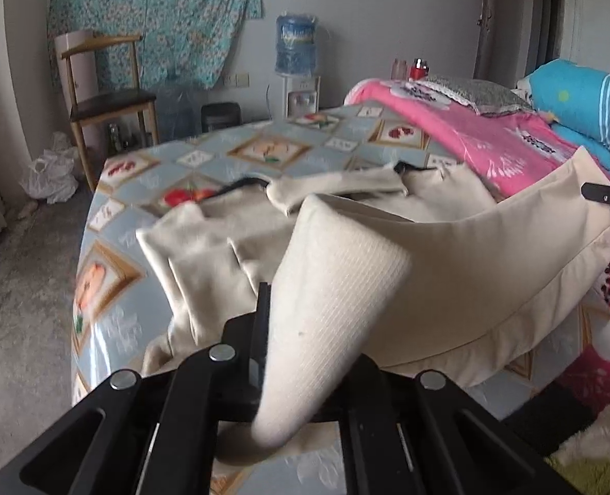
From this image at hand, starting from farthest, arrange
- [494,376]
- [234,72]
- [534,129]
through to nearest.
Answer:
[234,72] > [534,129] > [494,376]

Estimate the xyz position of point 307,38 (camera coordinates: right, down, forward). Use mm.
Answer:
(36, -1225, 1581)

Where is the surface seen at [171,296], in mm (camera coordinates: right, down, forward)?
(-123, 48, 276)

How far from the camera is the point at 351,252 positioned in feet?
0.220

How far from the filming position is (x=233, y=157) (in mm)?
544

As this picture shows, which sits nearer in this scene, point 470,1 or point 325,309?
point 325,309

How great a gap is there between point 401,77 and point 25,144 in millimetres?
1793

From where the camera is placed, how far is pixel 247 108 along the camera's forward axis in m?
1.910

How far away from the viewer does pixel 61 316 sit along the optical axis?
0.744 m

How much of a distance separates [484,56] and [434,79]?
1692 mm

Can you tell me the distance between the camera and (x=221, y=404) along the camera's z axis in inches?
2.71

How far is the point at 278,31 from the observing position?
1.574m

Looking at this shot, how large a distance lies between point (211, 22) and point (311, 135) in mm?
1490

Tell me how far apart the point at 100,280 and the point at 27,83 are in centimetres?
150.5

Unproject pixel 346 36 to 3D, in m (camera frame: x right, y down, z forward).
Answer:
(0.318, -1.427, 1.807)

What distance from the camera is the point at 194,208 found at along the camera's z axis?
0.375 m

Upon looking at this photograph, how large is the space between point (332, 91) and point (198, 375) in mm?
2271

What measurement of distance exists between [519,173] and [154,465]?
666 mm

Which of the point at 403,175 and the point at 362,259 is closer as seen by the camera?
the point at 362,259

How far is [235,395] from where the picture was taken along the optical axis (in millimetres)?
71

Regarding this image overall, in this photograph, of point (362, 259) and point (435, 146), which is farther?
point (435, 146)

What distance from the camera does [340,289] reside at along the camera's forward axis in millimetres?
66

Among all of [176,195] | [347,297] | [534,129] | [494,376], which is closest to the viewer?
[347,297]
